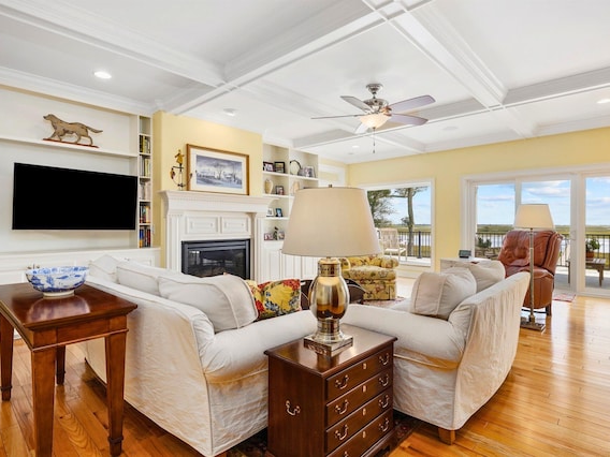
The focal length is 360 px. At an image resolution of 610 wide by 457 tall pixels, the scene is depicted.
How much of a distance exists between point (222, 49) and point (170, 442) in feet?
9.98

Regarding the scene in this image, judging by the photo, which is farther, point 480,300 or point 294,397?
point 480,300

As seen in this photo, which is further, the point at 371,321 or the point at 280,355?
the point at 371,321

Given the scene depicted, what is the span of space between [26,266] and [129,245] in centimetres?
123

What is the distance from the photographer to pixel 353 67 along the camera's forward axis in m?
3.46

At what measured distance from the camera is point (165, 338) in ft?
5.77

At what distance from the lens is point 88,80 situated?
3.86 meters

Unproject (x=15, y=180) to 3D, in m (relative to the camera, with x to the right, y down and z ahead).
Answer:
(-2.95, -0.49, 3.67)

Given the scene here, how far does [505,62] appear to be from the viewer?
3436 millimetres

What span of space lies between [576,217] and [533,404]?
14.5 feet

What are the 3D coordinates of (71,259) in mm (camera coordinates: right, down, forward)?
(-2475, 323, 3807)

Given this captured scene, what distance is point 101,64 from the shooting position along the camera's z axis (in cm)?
347

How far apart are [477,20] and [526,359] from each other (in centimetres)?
278

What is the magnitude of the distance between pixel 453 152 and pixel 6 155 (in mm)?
6594

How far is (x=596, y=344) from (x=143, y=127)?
5.62 metres

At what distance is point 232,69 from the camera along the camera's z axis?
11.4 feet

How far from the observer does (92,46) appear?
304 centimetres

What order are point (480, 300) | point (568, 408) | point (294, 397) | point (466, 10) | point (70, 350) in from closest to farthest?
point (294, 397), point (480, 300), point (568, 408), point (466, 10), point (70, 350)

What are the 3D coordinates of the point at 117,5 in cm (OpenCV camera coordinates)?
(-135, -161, 258)

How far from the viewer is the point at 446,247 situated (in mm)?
6748

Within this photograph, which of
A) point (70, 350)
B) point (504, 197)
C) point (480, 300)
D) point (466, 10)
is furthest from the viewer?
point (504, 197)

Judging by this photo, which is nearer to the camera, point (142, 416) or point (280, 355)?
point (280, 355)

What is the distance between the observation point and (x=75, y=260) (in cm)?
384
